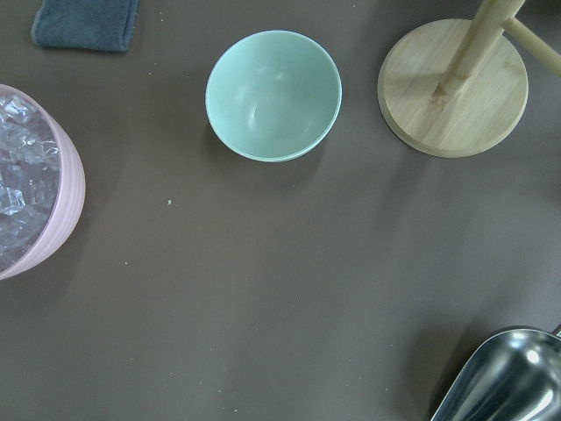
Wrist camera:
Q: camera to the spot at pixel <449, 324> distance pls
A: 39.7cm.
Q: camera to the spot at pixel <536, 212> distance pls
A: 40.2cm.
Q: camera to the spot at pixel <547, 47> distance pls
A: 27.1cm.
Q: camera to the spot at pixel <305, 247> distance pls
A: 42.5cm.
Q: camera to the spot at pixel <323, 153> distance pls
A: 43.8cm.
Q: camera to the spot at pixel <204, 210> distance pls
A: 44.5cm.
